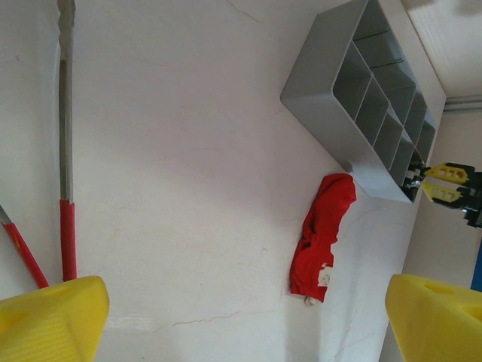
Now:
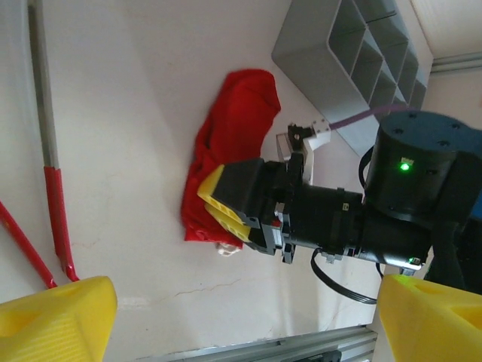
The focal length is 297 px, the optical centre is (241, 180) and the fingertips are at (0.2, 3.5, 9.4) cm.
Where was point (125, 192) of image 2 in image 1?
[132, 224]
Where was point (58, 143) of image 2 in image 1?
[74, 180]
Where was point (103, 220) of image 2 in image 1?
[109, 250]
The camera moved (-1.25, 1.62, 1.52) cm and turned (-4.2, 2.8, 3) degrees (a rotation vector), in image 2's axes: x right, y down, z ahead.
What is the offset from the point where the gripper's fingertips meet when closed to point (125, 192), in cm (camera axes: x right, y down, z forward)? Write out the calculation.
In image 1: (132, 224)
Lens distortion: small
Corrected for the turn = (132, 224) rotated by (4.2, -2.8, -3) degrees = (118, 209)
Shift in y = 209 - 192 = 17 px
Pixels from centre = 209 - 180 = 29 px
Depth = (focal length * move down - pixels from centre * move ahead) / shift = (297 * 1.62 - 29 * 1.52) / 17 = (481.14 - 44.08) / 17 = 437.06 / 17 = 25.7 cm
Right of the camera = (x - centre x) * depth / focal length = (125 - 241) * 25.7 / 297 = -10.0 cm
Down from the camera = (y - centre y) * depth / focal length = (192 - 180) * 25.7 / 297 = 1.0 cm
Offset = (right, down, depth) - fingertips = (-10.0, 1.0, 25.7) - (0.2, 3.5, 9.4) = (-10.2, -2.5, 16.3) cm
Is that point where the fingertips would close? no
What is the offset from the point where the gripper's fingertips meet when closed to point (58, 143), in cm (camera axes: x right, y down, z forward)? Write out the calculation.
In image 1: (74, 180)
Lens distortion: small
Corrected for the turn = (74, 180) rotated by (4.2, -2.8, -3) degrees = (54, 167)
Shift in y = 167 - 143 = 24 px
Pixels from centre = 167 - 180 = -13 px
Depth = (focal length * move down - pixels from centre * move ahead) / shift = (297 * 1.62 - (-13) * 1.52) / 24 = (481.14 - (-19.76)) / 24 = 500.9 / 24 = 20.9 cm
Right of the camera = (x - centre x) * depth / focal length = (58 - 241) * 20.9 / 297 = -12.9 cm
Down from the camera = (y - centre y) * depth / focal length = (143 - 180) * 20.9 / 297 = -2.6 cm
Offset = (right, down, depth) - fingertips = (-12.9, -2.6, 20.9) - (0.2, 3.5, 9.4) = (-13.1, -6.1, 11.5) cm
Is that point where the fingertips would close? no
